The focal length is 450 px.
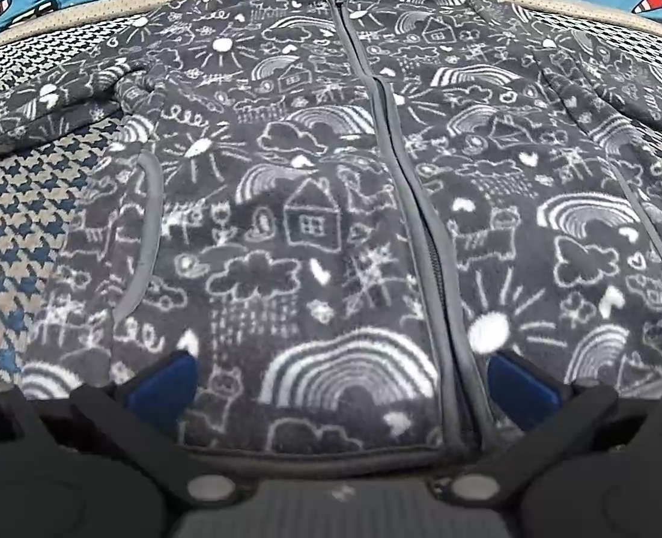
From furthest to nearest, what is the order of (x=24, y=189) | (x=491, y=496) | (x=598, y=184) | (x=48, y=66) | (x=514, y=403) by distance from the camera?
(x=48, y=66), (x=24, y=189), (x=598, y=184), (x=514, y=403), (x=491, y=496)

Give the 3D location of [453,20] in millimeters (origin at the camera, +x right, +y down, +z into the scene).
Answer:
(118, -240, 375)

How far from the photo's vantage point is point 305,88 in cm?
31.0

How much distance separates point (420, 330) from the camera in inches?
6.89

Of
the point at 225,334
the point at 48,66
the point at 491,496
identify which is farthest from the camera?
the point at 48,66

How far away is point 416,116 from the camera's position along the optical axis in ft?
0.927

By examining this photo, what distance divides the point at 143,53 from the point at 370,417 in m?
0.357

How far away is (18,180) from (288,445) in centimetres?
27.3

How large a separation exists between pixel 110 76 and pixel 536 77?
1.149 ft

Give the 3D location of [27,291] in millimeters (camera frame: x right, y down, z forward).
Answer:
(-161, 13, 199)

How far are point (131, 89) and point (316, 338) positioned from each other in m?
0.245

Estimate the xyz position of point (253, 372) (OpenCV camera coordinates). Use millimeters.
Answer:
(-29, 39, 165)

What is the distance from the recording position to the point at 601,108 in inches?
10.73

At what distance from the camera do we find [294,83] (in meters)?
0.318

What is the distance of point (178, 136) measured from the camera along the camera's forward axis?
0.246 metres

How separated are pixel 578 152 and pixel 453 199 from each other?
104 millimetres

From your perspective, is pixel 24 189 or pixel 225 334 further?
pixel 24 189

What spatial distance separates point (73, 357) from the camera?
0.153 meters

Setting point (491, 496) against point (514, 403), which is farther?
point (514, 403)

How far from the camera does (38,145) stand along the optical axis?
0.291 m

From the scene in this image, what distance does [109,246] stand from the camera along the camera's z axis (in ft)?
0.640

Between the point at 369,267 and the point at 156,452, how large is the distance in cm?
13.4

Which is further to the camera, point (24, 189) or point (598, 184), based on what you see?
point (24, 189)
